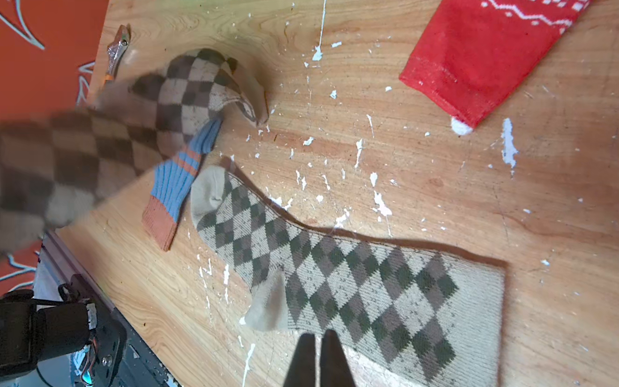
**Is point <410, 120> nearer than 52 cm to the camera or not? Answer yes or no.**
Yes

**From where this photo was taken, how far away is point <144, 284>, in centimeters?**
~42.6 cm

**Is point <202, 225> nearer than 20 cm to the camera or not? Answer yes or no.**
No

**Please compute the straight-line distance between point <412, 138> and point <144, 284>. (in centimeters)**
~38.2 cm

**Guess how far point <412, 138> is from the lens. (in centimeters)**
~22.6 cm

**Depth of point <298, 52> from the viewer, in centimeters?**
~30.0 cm

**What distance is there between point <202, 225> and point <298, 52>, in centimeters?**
~19.4 cm

